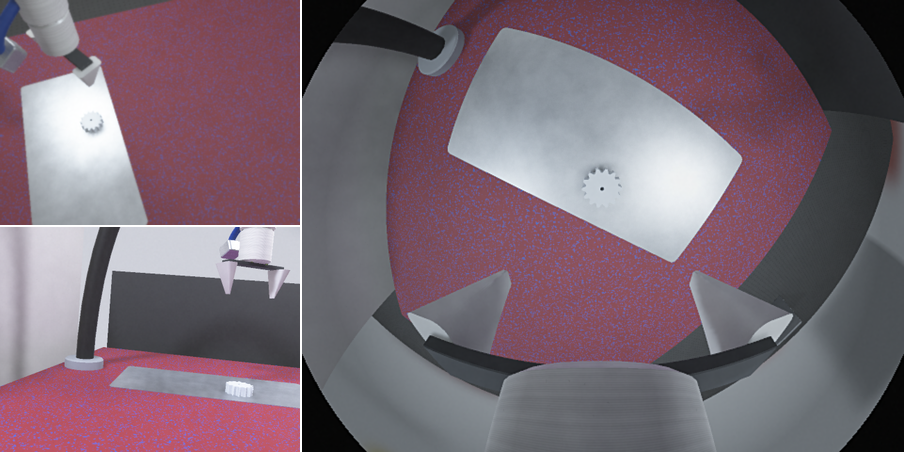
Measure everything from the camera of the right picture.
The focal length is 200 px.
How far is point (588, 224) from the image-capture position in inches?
11.57

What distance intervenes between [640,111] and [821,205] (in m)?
2.277

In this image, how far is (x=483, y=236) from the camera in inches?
11.74

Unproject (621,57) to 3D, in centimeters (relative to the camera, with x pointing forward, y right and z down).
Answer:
(19.9, 2.4, -21.8)

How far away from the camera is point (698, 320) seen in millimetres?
398

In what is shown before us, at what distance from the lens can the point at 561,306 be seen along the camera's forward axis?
0.362 m

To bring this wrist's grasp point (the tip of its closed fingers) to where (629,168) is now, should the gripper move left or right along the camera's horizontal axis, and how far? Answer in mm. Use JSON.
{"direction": "right", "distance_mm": 37}

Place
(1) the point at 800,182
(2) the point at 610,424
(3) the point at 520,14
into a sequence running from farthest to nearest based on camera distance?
1. (1) the point at 800,182
2. (3) the point at 520,14
3. (2) the point at 610,424

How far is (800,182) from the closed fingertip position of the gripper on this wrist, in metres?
0.448

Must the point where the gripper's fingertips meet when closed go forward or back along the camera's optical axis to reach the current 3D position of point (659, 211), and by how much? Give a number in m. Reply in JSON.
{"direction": "forward", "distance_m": 0.186}

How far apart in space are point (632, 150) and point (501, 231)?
23.1cm

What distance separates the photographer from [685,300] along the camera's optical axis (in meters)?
0.367

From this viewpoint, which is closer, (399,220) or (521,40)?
(521,40)

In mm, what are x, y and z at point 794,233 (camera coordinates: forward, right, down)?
(1249, 1717, 63)

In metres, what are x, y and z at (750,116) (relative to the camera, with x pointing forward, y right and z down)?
(0.225, 0.229, -0.171)

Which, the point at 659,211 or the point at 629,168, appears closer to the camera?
the point at 629,168

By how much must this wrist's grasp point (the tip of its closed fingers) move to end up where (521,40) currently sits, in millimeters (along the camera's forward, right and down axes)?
(78, -109, -280)

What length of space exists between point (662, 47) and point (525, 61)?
0.183m

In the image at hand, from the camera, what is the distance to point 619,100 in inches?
8.83

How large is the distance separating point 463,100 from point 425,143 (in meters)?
0.104

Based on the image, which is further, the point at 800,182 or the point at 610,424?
the point at 800,182

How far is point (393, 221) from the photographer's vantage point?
0.279 metres

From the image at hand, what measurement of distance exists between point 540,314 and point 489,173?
0.285 m

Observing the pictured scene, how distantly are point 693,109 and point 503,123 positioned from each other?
261 mm

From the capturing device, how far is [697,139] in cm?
24.4

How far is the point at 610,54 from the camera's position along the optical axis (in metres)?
0.197

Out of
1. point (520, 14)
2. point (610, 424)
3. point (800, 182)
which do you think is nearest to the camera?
point (610, 424)
